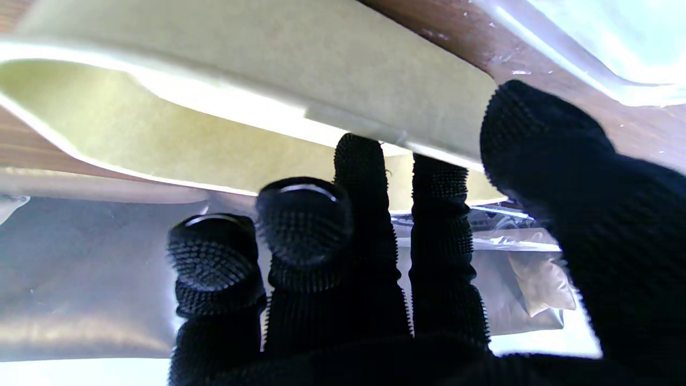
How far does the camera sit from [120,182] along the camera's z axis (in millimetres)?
395

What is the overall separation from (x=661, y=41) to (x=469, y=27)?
2.37 inches

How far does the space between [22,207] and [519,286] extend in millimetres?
869

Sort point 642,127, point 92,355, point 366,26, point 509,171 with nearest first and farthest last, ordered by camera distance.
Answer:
point 509,171 < point 366,26 < point 642,127 < point 92,355

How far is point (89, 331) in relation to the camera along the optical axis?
0.351 meters

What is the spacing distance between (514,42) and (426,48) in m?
0.028

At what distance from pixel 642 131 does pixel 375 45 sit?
5.91 inches

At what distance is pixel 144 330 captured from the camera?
37.0 centimetres

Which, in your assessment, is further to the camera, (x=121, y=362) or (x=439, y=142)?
(x=121, y=362)

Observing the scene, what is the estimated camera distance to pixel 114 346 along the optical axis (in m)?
0.357

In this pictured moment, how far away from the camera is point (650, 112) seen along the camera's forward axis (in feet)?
0.422

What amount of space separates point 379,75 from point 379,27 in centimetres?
1.6

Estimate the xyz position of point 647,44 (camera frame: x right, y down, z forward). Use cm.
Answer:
(9.4, -4.6, 9.0)

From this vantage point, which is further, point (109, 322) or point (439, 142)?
point (109, 322)

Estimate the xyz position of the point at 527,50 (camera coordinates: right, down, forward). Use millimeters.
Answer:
(60, -47, 98)

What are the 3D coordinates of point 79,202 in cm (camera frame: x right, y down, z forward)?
(-35.5, 1.7, 38.0)

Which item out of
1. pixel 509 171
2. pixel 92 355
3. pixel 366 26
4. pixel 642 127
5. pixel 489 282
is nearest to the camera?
pixel 509 171

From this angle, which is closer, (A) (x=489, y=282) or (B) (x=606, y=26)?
(B) (x=606, y=26)

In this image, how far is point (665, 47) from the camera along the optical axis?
0.299 ft

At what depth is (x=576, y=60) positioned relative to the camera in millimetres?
101

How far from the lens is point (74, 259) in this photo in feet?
1.187

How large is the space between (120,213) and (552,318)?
878mm

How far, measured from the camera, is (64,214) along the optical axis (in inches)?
14.65
